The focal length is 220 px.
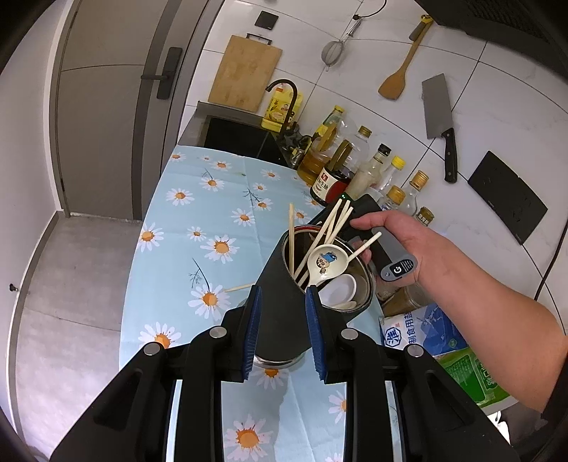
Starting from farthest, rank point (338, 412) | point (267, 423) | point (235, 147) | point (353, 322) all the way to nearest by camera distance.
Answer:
point (235, 147) → point (353, 322) → point (338, 412) → point (267, 423)

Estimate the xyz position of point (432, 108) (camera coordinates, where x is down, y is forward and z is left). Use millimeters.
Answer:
(-314, 372, -357)

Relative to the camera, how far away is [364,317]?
39.0cm

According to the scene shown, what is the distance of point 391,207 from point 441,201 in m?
0.124

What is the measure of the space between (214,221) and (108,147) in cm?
110.7

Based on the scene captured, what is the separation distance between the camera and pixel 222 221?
1.393 ft

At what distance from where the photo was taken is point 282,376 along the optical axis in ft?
0.844

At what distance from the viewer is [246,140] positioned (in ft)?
3.305

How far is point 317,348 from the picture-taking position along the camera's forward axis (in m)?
0.081

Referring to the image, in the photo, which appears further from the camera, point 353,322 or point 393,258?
point 353,322

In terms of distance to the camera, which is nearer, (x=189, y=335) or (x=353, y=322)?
(x=189, y=335)

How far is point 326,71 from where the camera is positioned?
2.755 ft

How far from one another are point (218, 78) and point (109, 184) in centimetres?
94.4

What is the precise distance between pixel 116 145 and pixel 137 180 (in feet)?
0.887

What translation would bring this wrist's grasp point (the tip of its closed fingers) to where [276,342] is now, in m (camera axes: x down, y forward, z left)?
(0.080, 0.091, 0.009)

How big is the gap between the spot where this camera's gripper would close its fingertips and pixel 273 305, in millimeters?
71

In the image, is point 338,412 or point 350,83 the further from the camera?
point 350,83

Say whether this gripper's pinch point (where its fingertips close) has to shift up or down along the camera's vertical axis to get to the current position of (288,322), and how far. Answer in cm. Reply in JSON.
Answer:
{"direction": "down", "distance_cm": 4.3}

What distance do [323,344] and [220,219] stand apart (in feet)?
1.278

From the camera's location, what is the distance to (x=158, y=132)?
93.5cm

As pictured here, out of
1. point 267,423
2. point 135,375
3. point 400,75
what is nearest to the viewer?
point 135,375

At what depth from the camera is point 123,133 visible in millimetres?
859

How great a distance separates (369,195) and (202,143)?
58.6 cm

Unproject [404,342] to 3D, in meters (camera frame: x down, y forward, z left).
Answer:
(0.197, 0.336, -0.225)

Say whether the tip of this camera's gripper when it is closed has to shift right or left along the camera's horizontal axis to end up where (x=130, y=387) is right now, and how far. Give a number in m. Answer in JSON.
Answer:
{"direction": "left", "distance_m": 0.052}

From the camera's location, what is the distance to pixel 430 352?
0.979 feet

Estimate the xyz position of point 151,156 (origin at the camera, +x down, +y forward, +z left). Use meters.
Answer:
(-0.461, 1.023, 0.764)
